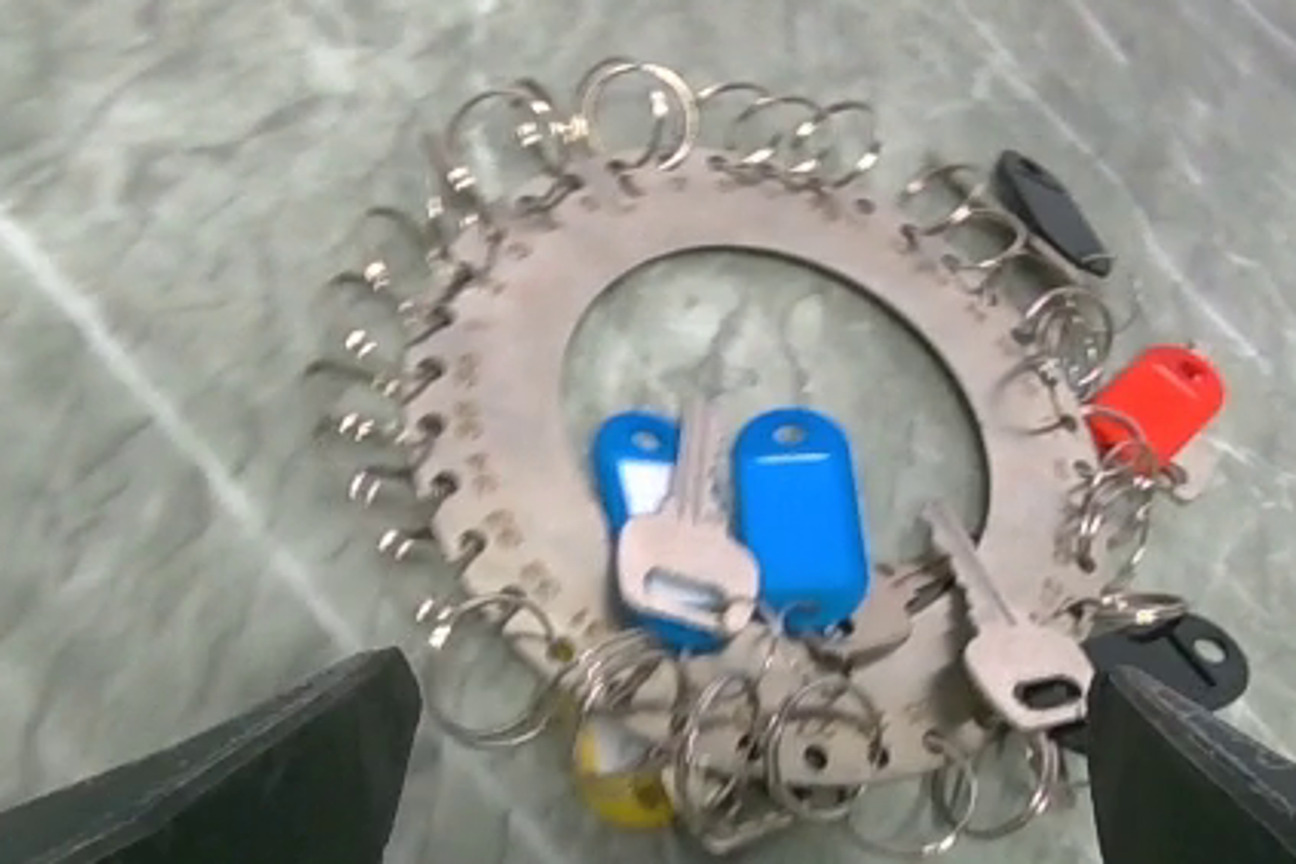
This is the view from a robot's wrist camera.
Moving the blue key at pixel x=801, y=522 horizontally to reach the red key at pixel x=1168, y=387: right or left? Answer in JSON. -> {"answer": "right"}
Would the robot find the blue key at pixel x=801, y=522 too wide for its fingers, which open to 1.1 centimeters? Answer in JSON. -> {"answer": true}
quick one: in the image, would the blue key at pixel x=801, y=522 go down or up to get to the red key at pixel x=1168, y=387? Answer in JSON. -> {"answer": "up"}
